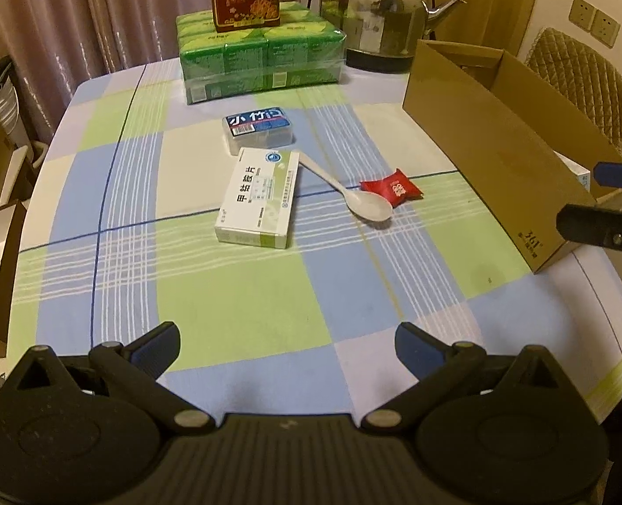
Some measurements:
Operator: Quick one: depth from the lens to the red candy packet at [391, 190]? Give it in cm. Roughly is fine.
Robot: 37 cm or so.
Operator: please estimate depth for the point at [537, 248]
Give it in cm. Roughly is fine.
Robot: About 33 cm.
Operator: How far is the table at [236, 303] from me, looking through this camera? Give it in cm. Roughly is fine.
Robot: Close to 28 cm.
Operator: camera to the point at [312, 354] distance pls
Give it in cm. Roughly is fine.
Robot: About 26 cm.
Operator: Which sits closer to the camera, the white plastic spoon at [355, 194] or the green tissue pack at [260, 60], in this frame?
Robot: Should be the white plastic spoon.
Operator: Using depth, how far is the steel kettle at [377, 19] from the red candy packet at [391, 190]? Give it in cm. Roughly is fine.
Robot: Roughly 35 cm.
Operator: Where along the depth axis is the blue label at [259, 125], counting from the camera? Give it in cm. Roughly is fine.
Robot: The camera is 38 cm from the blue label at [259, 125].
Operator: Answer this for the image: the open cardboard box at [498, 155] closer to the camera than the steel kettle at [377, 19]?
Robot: yes
